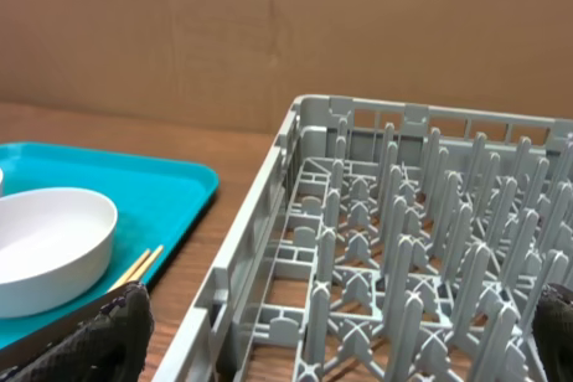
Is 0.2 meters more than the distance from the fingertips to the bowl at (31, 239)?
No
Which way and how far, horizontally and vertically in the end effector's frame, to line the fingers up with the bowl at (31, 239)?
Left 0.271 meters / down 0.139 meters
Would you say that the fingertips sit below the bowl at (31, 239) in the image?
Yes
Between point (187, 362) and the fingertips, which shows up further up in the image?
The fingertips
